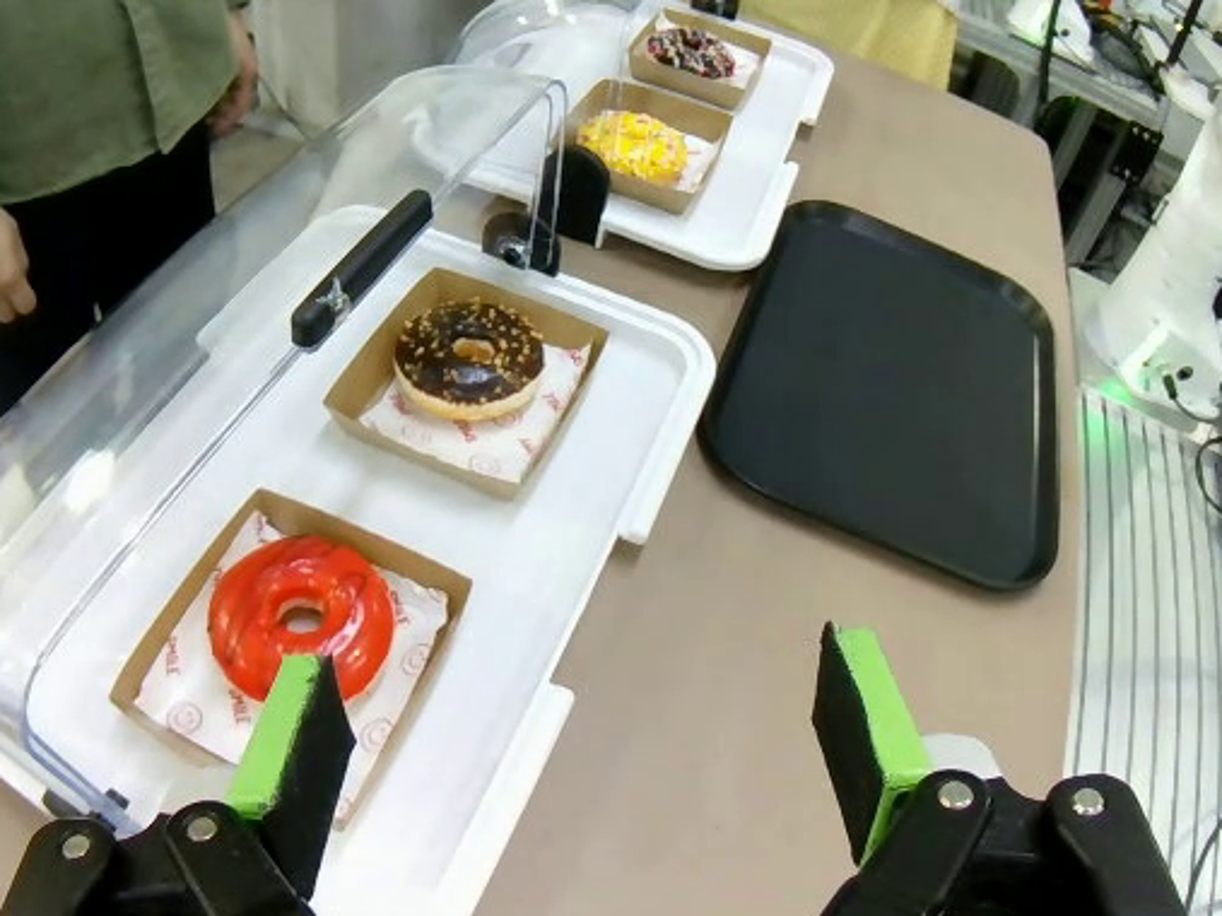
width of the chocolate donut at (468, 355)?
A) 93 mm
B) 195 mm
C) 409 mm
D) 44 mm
A)

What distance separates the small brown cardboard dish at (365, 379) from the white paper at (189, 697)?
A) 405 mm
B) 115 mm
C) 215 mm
C)

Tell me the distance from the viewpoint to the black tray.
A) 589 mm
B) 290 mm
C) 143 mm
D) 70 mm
A)

